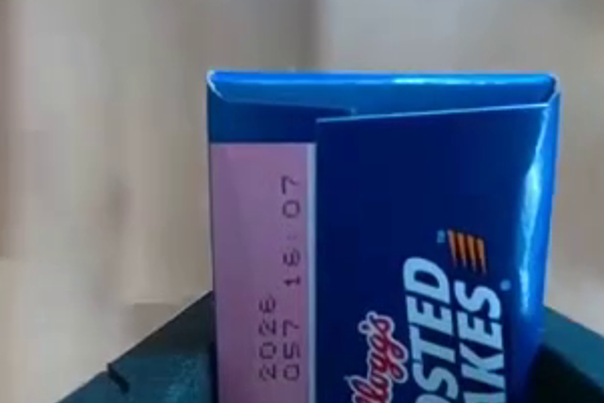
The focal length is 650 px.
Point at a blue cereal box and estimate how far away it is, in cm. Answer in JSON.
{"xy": [382, 171], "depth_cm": 8.0}
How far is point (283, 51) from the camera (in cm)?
28.1
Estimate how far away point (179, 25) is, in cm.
27.3
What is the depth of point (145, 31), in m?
0.271
